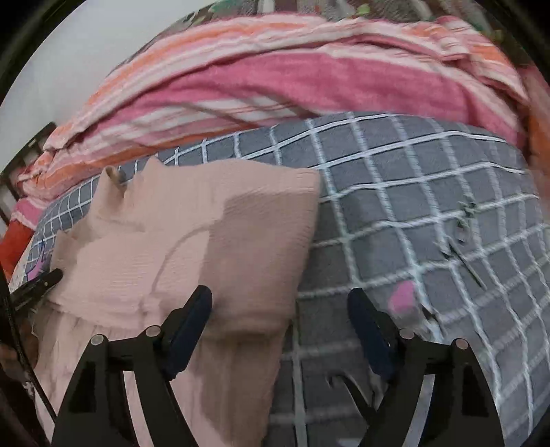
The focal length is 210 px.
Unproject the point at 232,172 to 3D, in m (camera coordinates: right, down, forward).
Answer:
(-0.047, -0.062, 0.203)

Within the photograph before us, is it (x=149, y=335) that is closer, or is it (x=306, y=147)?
(x=149, y=335)

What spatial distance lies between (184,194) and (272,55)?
0.608ft

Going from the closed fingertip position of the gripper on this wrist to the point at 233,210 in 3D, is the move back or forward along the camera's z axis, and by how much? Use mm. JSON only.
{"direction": "forward", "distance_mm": 46}

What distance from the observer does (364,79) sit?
0.561ft

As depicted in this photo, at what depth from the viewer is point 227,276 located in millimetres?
131

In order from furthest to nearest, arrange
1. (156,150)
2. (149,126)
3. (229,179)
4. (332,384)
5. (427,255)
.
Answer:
(156,150) > (149,126) > (229,179) > (427,255) > (332,384)

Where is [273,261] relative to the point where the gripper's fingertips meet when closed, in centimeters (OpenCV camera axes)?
(-0.5, -2.0, 0.2)

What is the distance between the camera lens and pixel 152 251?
0.16 metres

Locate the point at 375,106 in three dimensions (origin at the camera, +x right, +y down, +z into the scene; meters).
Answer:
(0.105, -0.140, 0.184)

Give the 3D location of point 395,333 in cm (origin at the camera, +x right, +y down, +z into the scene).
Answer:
(4.7, 4.0, 7.0)

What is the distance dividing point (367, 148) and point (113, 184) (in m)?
0.32

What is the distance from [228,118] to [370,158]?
0.18 m

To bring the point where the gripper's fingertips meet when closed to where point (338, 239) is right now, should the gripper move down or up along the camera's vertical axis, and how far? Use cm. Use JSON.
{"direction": "up", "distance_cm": 3.3}

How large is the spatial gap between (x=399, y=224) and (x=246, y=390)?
0.490 ft

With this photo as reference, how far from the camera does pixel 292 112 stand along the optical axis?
21.2 cm

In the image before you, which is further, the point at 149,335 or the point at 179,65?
the point at 179,65

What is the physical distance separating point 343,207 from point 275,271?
0.08 metres

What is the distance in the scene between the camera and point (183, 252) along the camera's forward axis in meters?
0.16

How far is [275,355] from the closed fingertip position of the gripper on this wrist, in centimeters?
4.0

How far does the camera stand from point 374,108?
185 mm

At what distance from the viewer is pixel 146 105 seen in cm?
22.0

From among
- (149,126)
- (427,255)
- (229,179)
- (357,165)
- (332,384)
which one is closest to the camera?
(332,384)

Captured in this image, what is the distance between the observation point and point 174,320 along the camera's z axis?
3.09 inches

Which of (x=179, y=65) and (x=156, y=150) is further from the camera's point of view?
(x=156, y=150)

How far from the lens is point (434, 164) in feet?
0.48

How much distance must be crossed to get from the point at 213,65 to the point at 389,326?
296 millimetres
